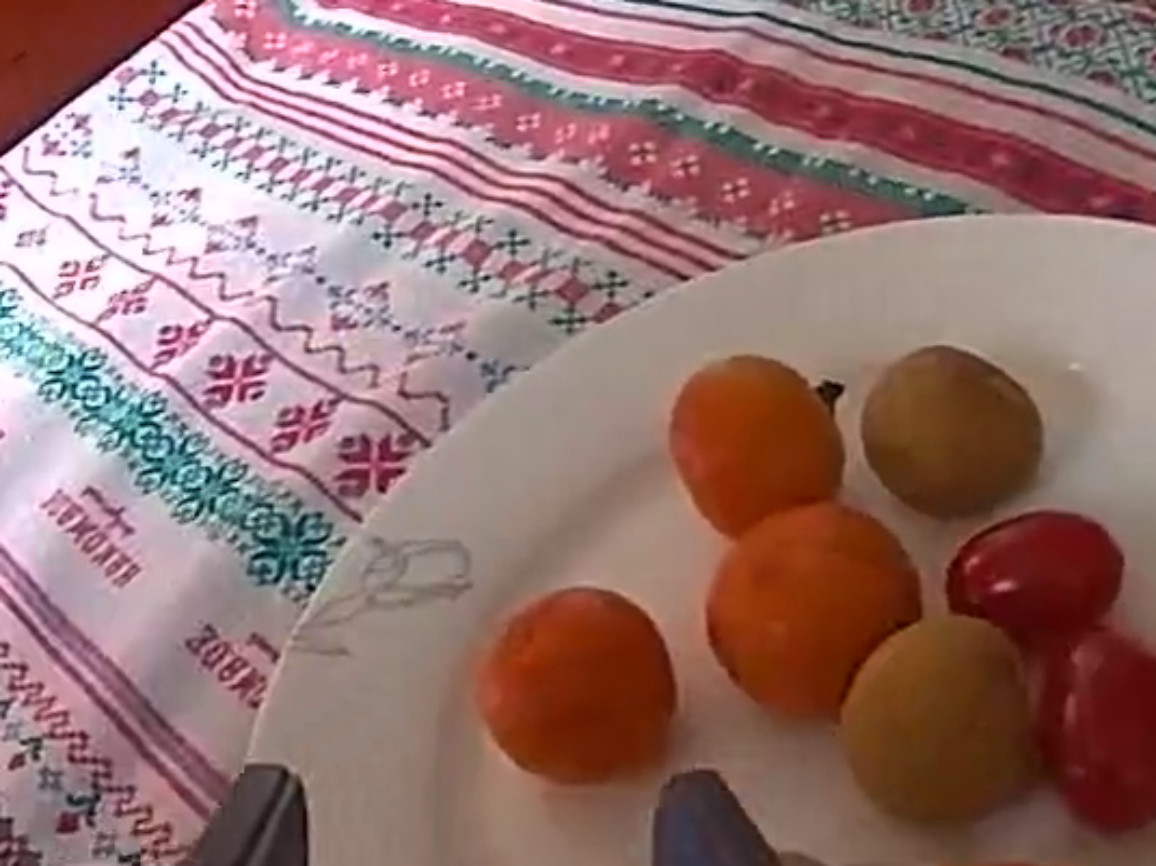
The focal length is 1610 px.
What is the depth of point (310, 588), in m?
0.303
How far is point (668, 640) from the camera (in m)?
0.255
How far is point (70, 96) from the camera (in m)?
0.468
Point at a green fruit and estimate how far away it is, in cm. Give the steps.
Location: (947, 433)
Edges: (892, 491), (1008, 375)
Size in pixels = √((1008 − 892)² + (491 − 375)²) = 164 px
Actual size ≈ 2.6 cm
Depth = focal length × actual size ÷ size in pixels = 1610 × 2.6 ÷ 164 = 25.5 cm
